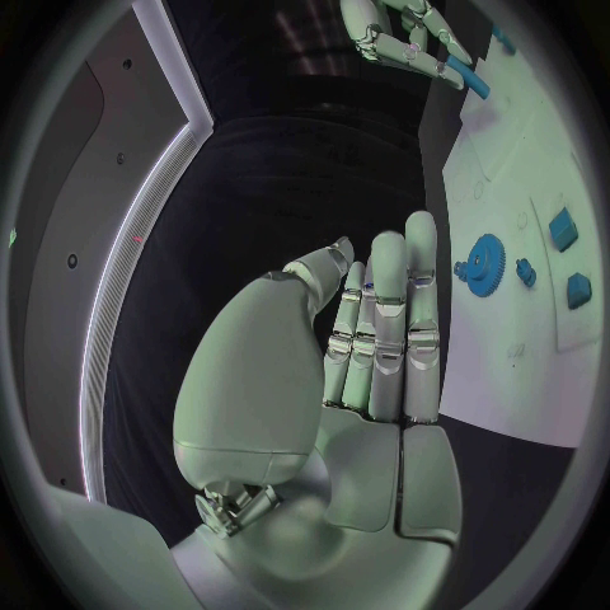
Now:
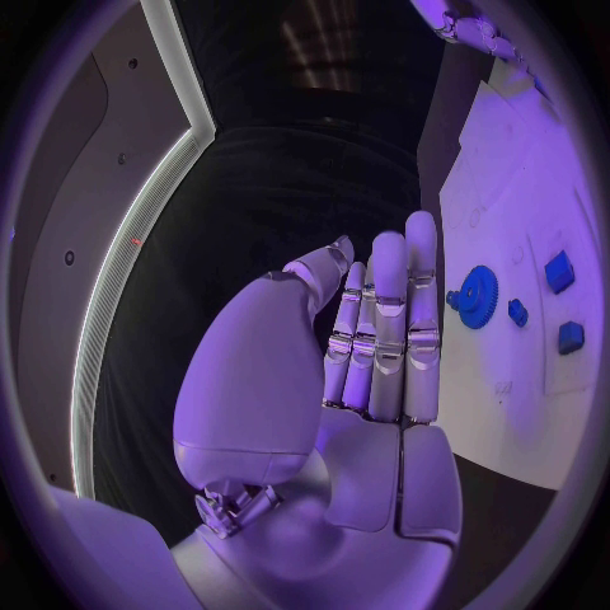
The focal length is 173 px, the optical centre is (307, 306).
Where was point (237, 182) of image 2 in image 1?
[237, 173]
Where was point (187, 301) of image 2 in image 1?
[192, 295]
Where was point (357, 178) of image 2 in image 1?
[358, 162]
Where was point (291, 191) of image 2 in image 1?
[293, 178]
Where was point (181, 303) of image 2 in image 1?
[186, 296]
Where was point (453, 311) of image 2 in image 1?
[460, 282]
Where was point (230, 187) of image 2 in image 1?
[231, 179]
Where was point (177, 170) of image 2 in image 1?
[176, 167]
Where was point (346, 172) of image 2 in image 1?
[347, 157]
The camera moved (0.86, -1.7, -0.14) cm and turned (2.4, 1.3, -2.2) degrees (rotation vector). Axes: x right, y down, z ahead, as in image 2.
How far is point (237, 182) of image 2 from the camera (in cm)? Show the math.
Same point in image 1: (237, 173)
Lens distortion: too large to triangulate
Estimated depth ≈ 77.7 cm
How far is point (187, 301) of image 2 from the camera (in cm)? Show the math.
Same point in image 1: (192, 295)
Lens distortion: too large to triangulate
Estimated depth ≈ 66.2 cm
